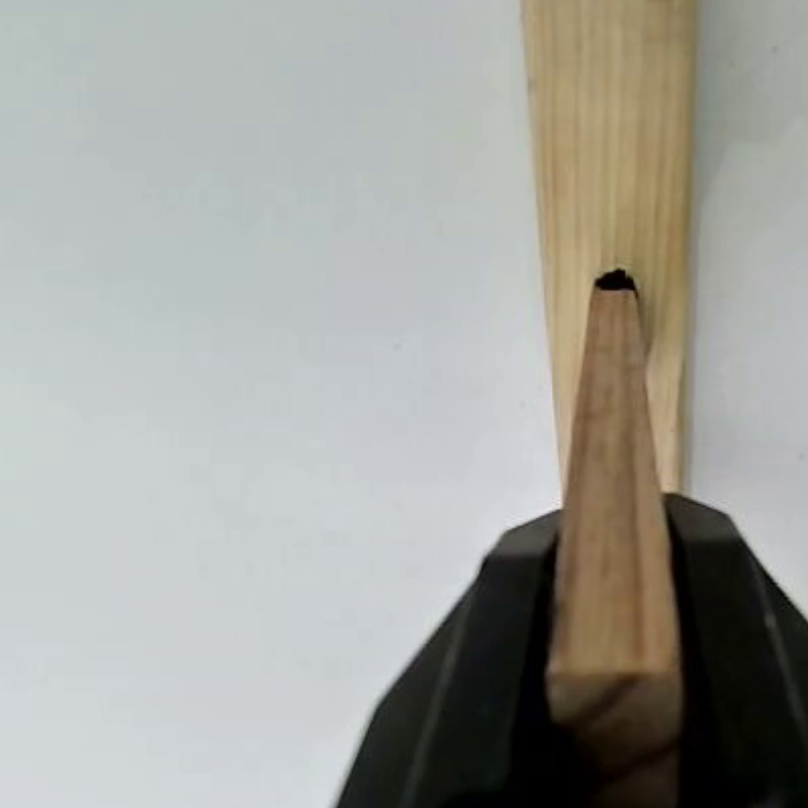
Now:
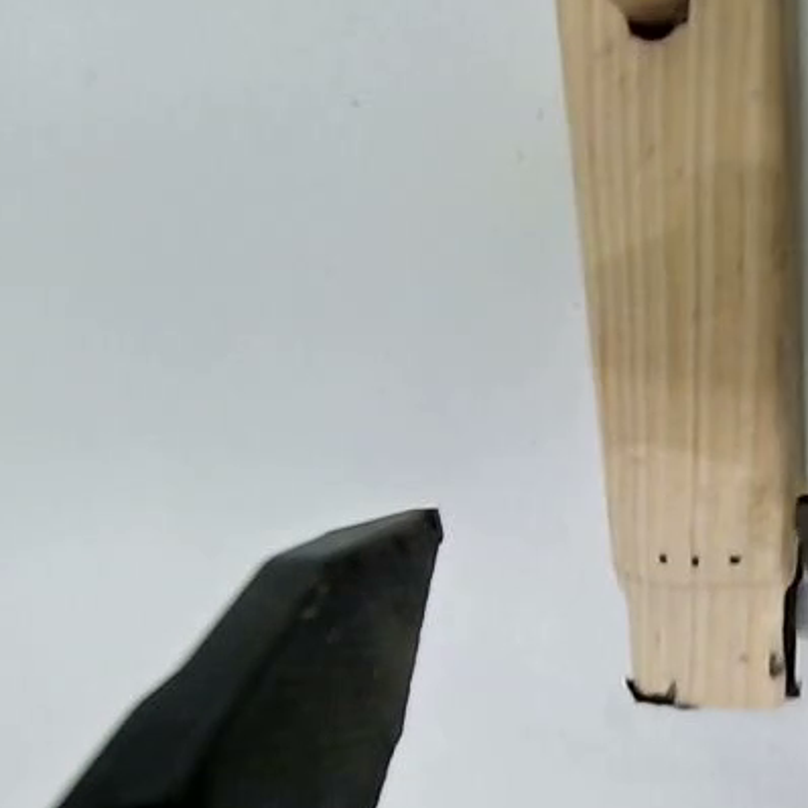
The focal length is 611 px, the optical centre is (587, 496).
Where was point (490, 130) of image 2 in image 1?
[466, 366]
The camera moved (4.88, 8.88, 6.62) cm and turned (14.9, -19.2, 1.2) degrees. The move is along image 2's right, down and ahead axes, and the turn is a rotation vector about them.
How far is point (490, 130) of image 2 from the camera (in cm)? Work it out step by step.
Same point in image 1: (466, 366)
Lens distortion: small
With the camera's turn undone = (466, 366) rotated by (-14.9, 19.2, -1.2) degrees = (673, 529)
Disparity in y = 529 - 130 = 399 px
Pixels from centre = 529 - 496 = 33 px
Depth = (focal length * move down - pixels from centre * move ahead) / disparity = (611 * 8.88 - 33 * 6.62) / 399 = (5425.68 - 218.46) / 399 = 5207.22 / 399 = 13.1 cm
